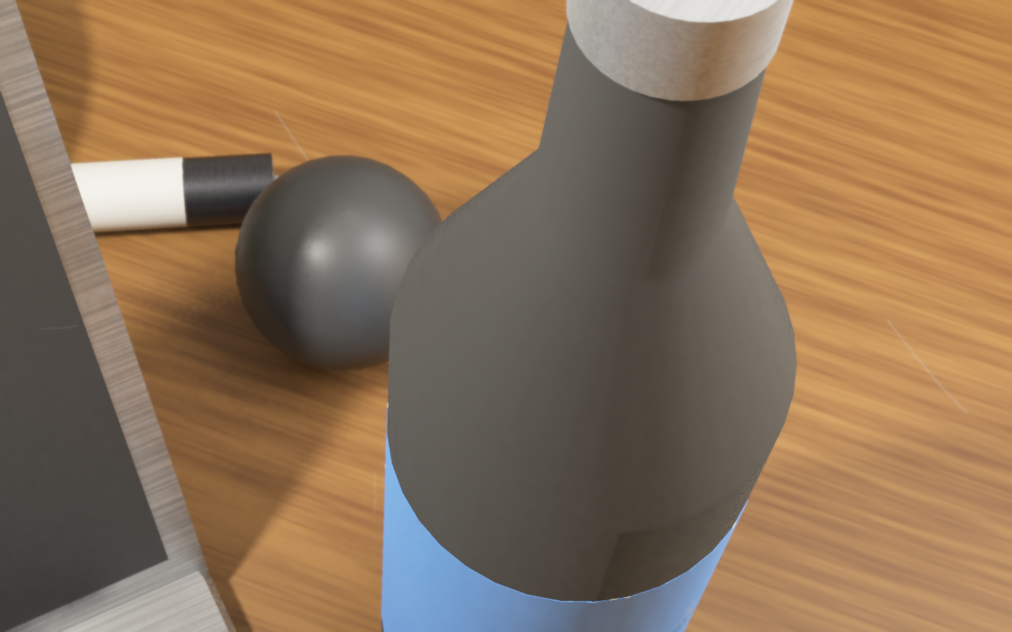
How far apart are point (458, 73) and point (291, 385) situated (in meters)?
0.125

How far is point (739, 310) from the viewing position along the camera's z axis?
11.76 inches

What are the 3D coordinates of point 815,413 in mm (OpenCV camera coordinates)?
(93, 29, 538)

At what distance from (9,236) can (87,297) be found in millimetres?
27

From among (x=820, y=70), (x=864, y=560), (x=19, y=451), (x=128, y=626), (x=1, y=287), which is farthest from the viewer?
(x=820, y=70)

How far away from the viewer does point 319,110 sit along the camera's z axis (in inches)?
22.74

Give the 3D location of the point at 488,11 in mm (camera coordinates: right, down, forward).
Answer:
(-6, -102, 602)

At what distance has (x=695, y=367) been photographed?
296mm

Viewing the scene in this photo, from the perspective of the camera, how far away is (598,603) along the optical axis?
1.139 ft

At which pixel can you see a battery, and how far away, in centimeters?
[172,190], 53.6 centimeters

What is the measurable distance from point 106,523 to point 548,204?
226 mm

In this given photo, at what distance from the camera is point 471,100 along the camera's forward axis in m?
0.584

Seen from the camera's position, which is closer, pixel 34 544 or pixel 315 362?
pixel 34 544

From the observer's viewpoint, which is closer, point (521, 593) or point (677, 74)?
point (677, 74)

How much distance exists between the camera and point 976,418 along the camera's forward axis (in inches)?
21.30

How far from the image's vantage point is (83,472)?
0.449 meters

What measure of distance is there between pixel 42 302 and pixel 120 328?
2.2 cm

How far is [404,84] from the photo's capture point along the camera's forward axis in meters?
0.585
